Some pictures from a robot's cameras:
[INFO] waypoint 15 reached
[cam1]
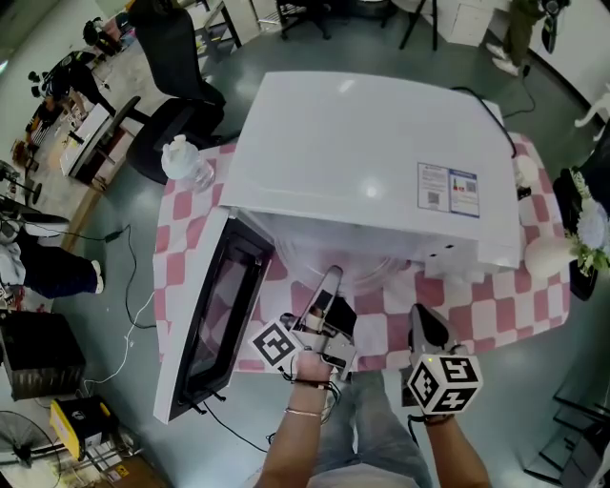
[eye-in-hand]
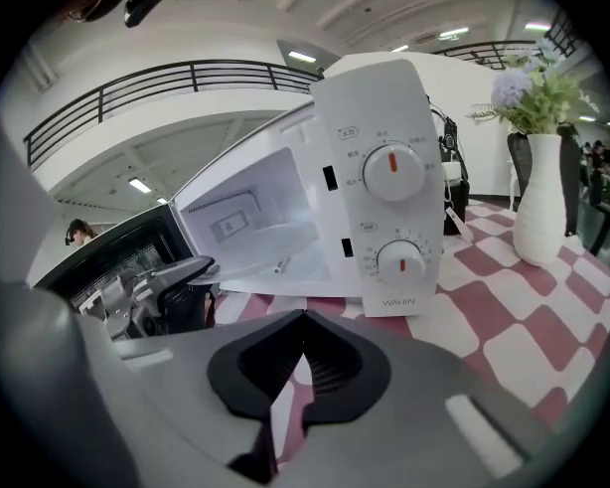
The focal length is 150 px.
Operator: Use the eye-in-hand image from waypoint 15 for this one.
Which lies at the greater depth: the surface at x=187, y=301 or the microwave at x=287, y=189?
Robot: The microwave at x=287, y=189 lies farther out.
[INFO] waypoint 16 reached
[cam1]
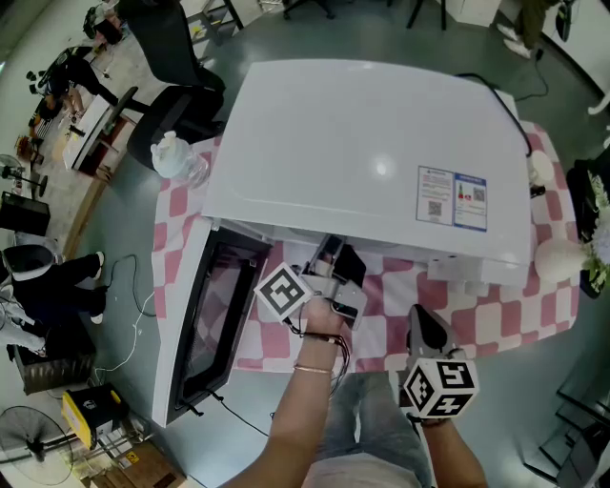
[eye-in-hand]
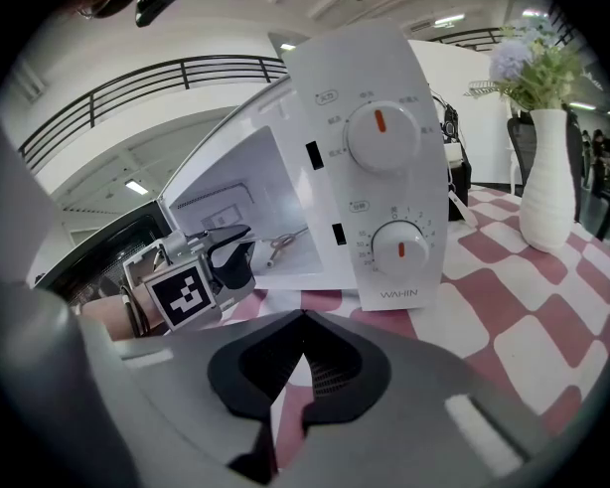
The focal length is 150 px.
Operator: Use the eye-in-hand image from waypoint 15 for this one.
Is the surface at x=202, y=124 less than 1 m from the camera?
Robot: no
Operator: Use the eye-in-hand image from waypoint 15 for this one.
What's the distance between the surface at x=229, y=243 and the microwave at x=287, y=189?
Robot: ~0.238 m
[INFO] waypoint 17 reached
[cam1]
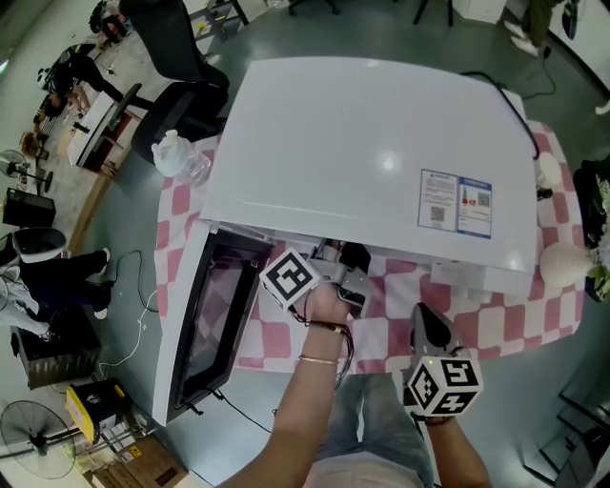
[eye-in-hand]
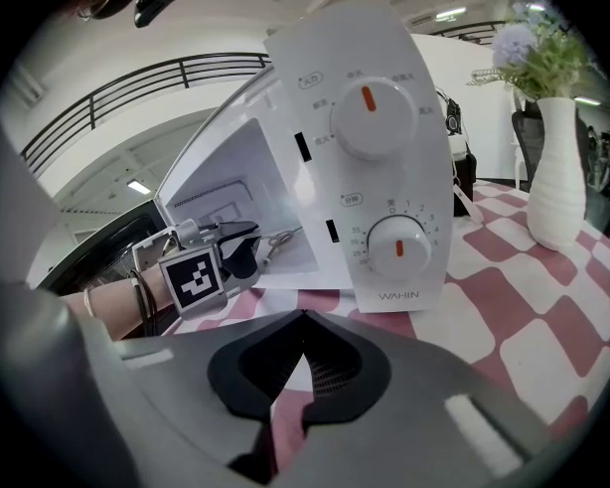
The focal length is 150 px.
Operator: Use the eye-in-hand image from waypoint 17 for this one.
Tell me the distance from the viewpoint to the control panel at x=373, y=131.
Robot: Depth: 0.054 m.
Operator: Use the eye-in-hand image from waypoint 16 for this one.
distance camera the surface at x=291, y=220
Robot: Its depth is about 0.485 m.
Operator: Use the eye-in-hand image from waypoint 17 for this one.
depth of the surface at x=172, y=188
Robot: The surface at x=172, y=188 sits about 0.199 m away.
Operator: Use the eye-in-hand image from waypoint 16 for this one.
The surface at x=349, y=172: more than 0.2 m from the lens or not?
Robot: no
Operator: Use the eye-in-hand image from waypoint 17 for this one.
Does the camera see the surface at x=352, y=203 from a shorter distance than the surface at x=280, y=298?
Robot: yes
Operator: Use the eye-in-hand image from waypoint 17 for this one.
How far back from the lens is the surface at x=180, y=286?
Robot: It's 0.118 m away.
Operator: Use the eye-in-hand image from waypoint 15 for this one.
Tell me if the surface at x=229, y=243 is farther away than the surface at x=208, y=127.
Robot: no
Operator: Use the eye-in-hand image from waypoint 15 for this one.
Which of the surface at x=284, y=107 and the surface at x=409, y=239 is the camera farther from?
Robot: The surface at x=284, y=107 is further.
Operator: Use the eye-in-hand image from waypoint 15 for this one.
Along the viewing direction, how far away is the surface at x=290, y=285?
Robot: It's roughly 0.252 m from the lens.
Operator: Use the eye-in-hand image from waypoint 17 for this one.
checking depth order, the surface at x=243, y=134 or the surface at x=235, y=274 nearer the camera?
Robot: The surface at x=243, y=134, I think.
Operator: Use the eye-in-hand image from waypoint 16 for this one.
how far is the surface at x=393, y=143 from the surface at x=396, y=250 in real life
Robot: Close to 0.066 m.
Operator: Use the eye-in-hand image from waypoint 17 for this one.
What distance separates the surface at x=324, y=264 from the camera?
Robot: Somewhere near 0.173 m.
